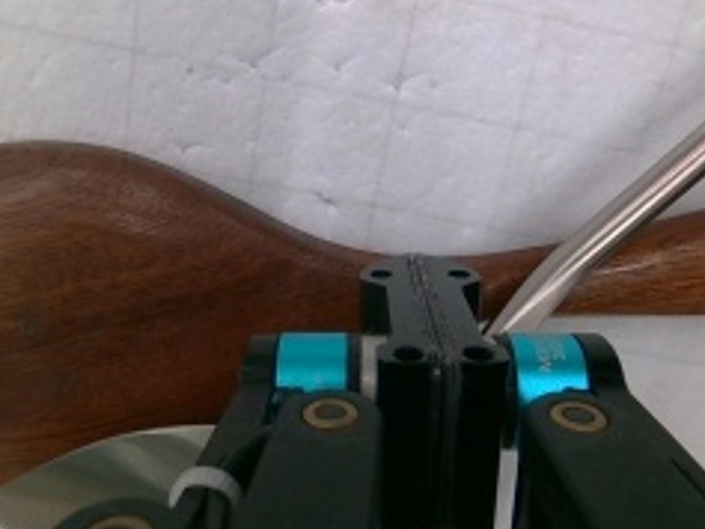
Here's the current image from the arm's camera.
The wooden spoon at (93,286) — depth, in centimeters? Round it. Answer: 11 centimeters
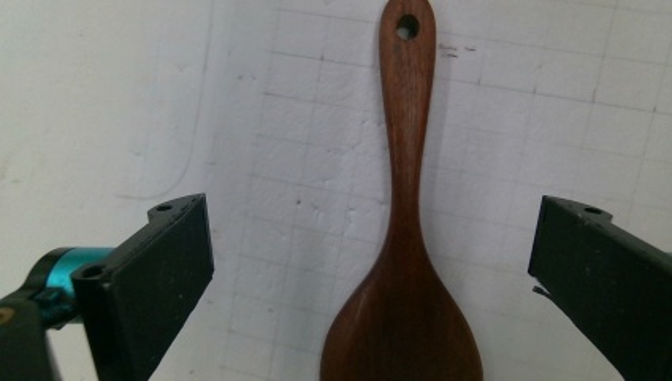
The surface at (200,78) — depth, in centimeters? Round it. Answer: 16 centimeters
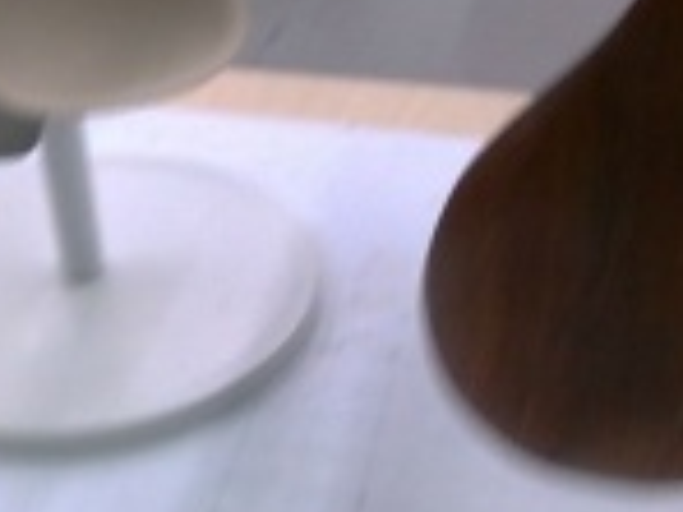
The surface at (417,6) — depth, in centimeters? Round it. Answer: 252 centimeters
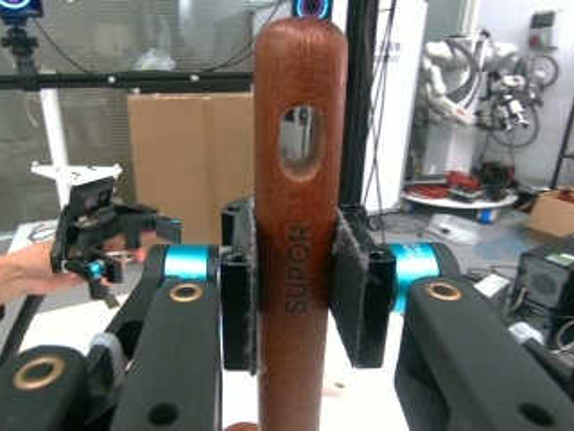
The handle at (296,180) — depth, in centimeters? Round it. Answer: 9 centimeters
